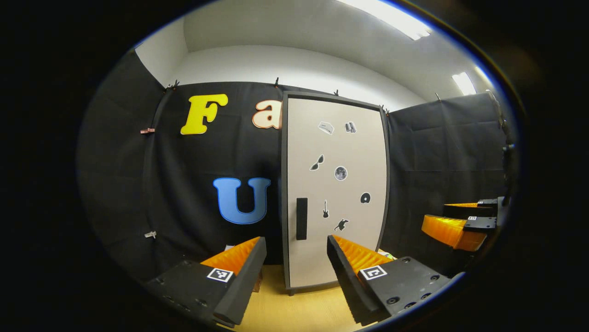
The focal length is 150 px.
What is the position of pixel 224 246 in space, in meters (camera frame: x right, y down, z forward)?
(-0.435, 0.567, 0.750)

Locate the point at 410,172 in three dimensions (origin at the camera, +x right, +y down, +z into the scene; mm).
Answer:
(1059, 37, 1011)

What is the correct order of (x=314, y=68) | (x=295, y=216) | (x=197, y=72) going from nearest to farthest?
(x=295, y=216) < (x=197, y=72) < (x=314, y=68)

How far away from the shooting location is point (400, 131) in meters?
1.14

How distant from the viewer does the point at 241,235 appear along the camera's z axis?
31.08 inches

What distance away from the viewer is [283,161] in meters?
0.43

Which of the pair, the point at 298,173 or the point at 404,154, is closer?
the point at 298,173

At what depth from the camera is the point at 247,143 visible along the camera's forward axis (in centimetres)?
83.3

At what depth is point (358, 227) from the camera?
46.8 centimetres

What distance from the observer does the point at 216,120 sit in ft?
2.56

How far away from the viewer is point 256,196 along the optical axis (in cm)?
82.9

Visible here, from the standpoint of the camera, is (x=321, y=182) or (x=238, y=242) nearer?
(x=321, y=182)

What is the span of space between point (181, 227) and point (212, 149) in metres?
0.60

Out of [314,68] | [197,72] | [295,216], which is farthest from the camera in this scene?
[314,68]

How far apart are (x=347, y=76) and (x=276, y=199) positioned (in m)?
1.49

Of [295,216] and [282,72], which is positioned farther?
[282,72]

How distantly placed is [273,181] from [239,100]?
24.97 inches

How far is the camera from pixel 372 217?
471mm

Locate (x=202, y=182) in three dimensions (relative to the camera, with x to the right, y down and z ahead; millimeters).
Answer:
(-523, 91, 741)

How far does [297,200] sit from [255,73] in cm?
110.1

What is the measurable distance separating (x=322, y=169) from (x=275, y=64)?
1.15 metres

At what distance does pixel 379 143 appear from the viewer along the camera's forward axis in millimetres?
484

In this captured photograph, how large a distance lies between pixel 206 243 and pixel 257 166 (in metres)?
0.67
